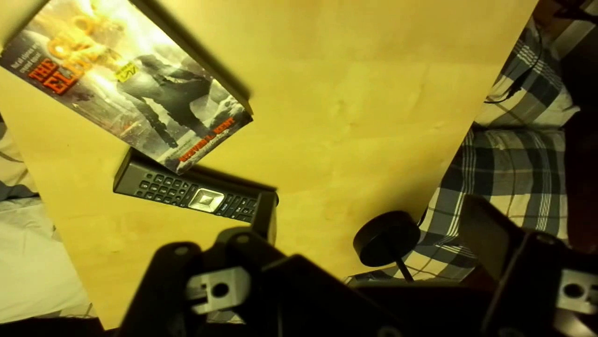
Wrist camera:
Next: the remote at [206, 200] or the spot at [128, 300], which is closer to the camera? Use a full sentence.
Between the remote at [206, 200] and the spot at [128, 300], the one that comes first in depth is the remote at [206, 200].
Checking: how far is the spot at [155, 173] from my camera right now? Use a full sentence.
Seen from the camera, the spot at [155, 173] lies at a depth of 36.2 centimetres.
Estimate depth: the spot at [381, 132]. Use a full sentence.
Looking through the camera, the spot at [381, 132] is about 46.0 centimetres away.
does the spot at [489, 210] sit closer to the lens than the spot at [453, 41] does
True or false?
True
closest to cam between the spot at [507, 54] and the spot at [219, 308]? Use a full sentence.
Looking at the spot at [507, 54] and the spot at [219, 308], what sits nearer the lens is the spot at [219, 308].
